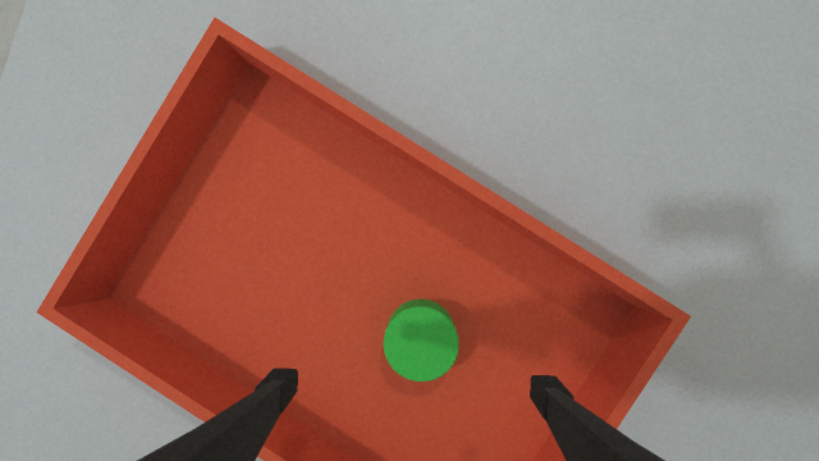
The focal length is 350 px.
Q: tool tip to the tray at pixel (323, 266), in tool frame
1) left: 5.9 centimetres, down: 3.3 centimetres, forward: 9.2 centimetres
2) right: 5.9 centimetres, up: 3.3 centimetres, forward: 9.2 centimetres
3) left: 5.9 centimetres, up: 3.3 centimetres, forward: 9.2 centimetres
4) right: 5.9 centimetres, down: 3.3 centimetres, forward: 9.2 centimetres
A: 3
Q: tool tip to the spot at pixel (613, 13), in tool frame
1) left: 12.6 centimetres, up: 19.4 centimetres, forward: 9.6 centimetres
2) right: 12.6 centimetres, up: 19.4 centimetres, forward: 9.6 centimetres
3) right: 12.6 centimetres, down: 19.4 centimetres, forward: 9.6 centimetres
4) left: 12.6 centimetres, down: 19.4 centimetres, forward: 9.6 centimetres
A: 2
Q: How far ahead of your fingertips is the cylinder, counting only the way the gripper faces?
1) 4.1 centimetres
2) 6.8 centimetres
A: 2
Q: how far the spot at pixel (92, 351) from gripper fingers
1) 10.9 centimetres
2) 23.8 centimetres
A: 2
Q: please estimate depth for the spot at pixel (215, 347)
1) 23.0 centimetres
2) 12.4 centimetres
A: 1
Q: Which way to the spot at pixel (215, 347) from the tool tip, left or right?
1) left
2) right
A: 1
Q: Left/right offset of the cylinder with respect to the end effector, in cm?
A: Right: 0.4 centimetres.
